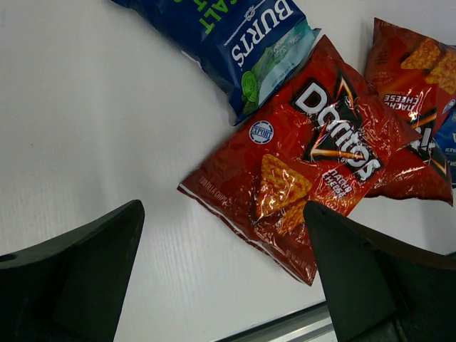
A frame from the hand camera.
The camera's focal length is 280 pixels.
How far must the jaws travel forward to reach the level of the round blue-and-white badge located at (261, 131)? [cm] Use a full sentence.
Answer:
The remaining forward travel before the fingers are even with the round blue-and-white badge located at (261, 131) is 12.5 centimeters.
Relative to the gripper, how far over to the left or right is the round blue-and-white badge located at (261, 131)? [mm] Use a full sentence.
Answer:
For the fingers to line up with the round blue-and-white badge located at (261, 131), the hand should shift 33 millimeters to the right.
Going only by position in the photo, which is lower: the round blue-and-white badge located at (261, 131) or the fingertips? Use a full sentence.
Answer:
In the photo, the fingertips appear lower than the round blue-and-white badge located at (261, 131).
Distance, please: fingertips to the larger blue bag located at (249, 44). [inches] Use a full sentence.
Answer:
Right now, the larger blue bag located at (249, 44) is 6.9 inches from the gripper tips.
